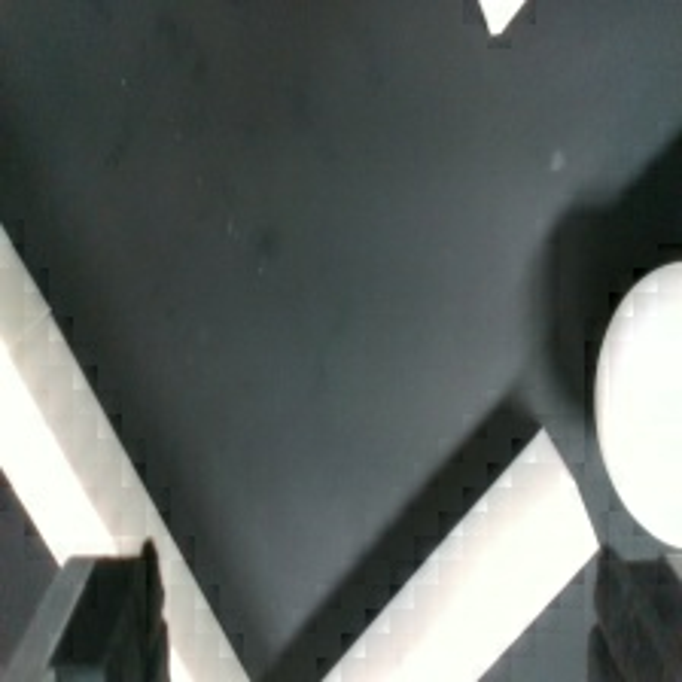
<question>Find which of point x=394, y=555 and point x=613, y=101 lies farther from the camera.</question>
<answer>point x=394, y=555</answer>
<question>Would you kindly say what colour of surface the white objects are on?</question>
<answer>On a dark grey surface.</answer>
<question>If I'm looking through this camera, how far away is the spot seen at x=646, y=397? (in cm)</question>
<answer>~17.0cm</answer>
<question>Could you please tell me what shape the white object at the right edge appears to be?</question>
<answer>It appears to be a rounded oval, partly cut off by the edge of the photo.</answer>
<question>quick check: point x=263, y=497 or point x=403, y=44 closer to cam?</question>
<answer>point x=403, y=44</answer>
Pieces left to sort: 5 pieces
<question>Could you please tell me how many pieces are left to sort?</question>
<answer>There are 5 pieces left to sort.</answer>
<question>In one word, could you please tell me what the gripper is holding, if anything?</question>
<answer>Nothing</answer>
